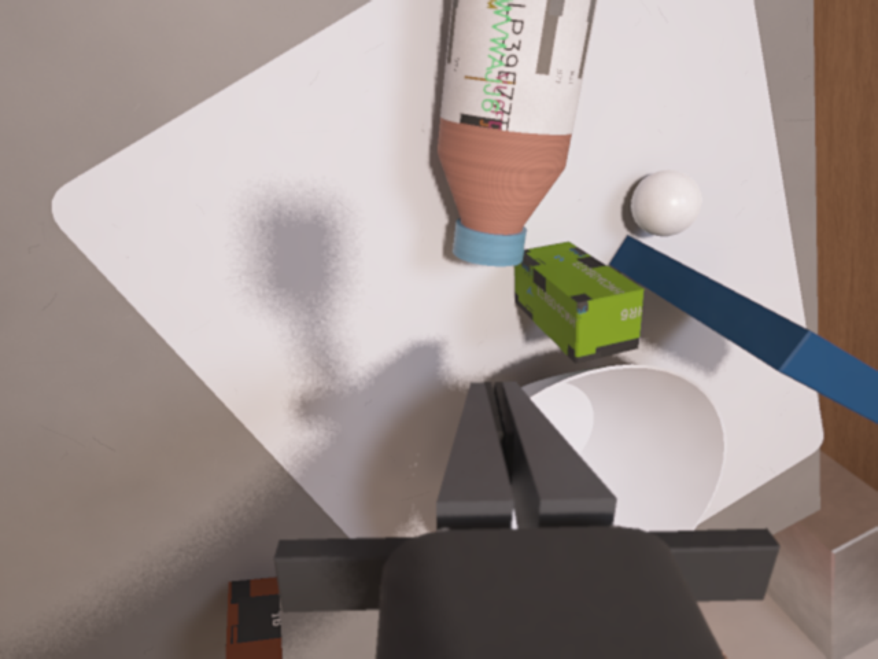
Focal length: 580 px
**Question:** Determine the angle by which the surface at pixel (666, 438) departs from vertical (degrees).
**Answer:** ~36 degrees.

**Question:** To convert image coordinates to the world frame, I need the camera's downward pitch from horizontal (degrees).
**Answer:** ~59 degrees.

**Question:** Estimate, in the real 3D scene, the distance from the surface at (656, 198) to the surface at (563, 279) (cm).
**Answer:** ~6.2 centimetres.

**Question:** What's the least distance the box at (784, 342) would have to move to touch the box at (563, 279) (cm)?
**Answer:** ~2.3 centimetres.

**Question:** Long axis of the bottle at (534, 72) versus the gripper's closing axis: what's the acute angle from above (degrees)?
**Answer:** ~84 degrees.

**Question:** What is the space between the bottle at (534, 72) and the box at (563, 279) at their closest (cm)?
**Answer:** ~1.1 centimetres.

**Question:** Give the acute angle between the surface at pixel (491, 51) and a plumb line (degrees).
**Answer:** ~48 degrees.

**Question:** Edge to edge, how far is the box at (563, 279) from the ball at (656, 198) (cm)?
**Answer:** ~3.0 centimetres.

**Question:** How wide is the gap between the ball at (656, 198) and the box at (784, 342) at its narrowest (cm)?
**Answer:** ~0.5 centimetres.

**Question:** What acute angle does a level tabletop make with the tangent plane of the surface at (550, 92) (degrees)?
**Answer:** ~9 degrees.

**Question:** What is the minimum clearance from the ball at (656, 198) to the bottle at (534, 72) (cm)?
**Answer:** ~5.3 centimetres.

